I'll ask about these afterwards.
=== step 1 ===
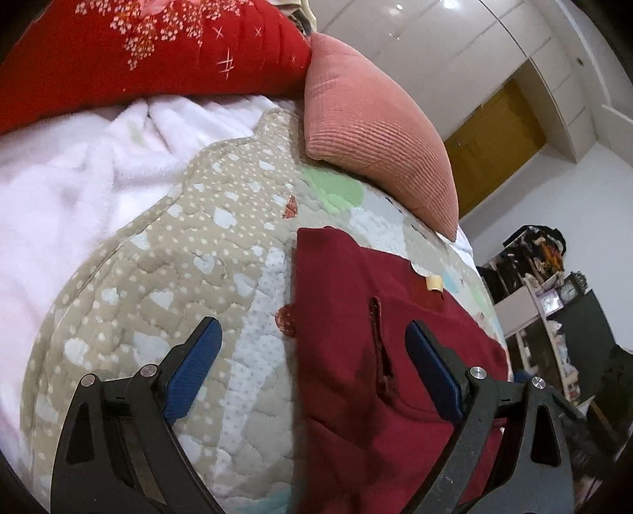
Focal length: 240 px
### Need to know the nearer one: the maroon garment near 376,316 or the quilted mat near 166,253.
The quilted mat.

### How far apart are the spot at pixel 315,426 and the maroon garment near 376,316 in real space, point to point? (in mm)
77 mm.

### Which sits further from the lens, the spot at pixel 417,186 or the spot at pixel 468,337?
The spot at pixel 417,186.

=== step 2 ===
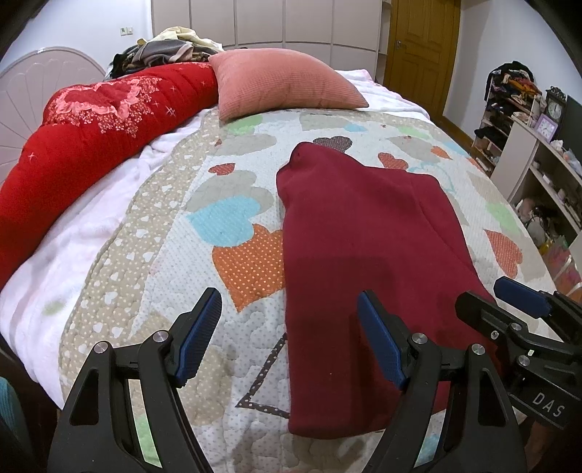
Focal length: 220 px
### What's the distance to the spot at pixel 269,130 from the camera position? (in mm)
443 mm.

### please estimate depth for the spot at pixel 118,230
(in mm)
242 mm.

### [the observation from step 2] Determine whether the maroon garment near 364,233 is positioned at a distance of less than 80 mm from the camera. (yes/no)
No.

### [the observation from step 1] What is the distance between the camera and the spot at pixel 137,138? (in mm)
141 mm.

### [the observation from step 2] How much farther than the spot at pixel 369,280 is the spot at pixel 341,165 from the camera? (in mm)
66 mm.

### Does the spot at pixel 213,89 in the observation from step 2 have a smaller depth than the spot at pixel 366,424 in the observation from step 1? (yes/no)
No.

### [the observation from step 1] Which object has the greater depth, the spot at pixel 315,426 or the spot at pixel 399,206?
The spot at pixel 399,206.

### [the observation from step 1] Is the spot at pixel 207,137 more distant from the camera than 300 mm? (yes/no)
No.

